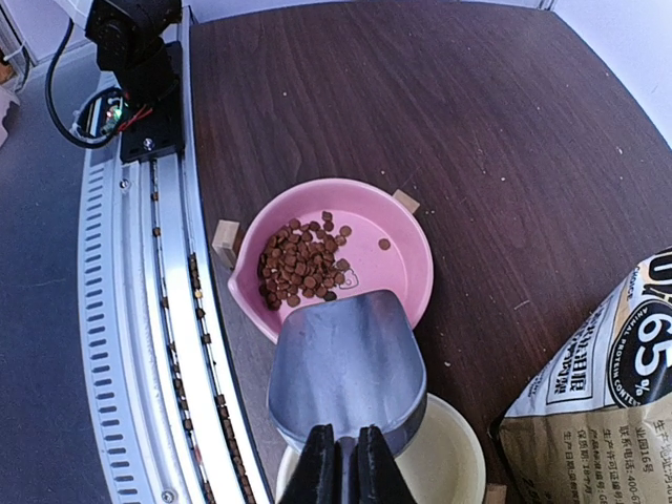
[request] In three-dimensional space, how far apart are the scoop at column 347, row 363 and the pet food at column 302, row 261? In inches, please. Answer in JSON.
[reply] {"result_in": 5.3}
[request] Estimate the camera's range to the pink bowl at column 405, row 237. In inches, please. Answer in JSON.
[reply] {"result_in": 9.9}
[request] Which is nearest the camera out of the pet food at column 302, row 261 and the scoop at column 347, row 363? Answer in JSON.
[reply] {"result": "scoop"}
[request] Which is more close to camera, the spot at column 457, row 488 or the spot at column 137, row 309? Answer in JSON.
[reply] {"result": "spot at column 457, row 488"}
